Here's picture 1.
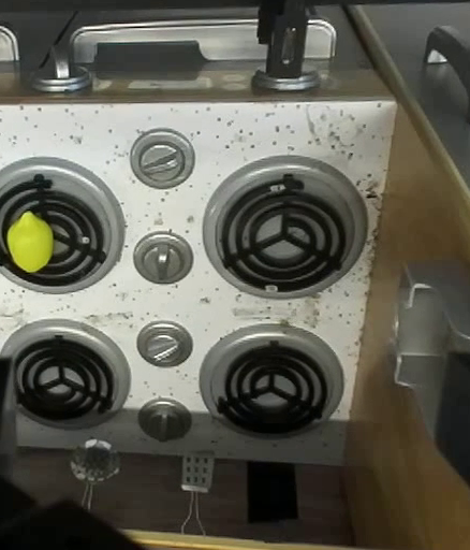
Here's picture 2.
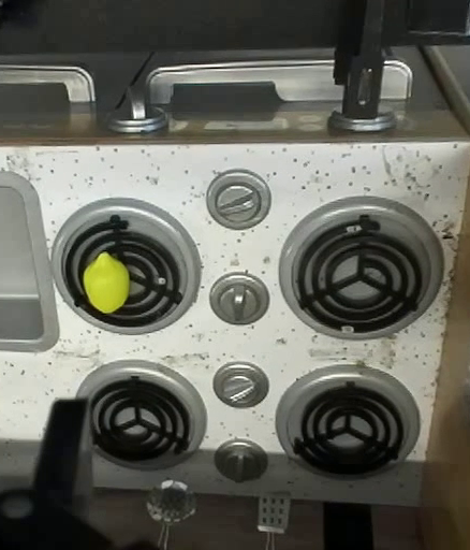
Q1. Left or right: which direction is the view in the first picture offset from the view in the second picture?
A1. right

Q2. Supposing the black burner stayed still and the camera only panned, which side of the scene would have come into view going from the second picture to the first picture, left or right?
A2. right

